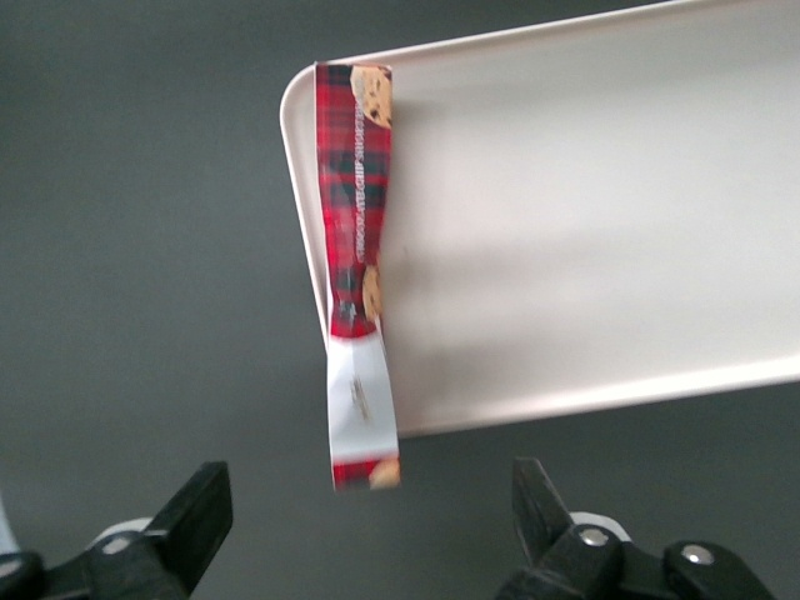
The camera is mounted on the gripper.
In the gripper frame, how far must I translate up or down so I'm aligned with the red cookie box at (355, 256) (centimeters)? up by 5.9
Quick one: lateral offset from the jaws to the red cookie box at (355, 256) (centimeters)? left by 1.6
How far ahead of your fingertips is the red cookie box at (355, 256), counting only the way the gripper faces (centimeters)? 14.8
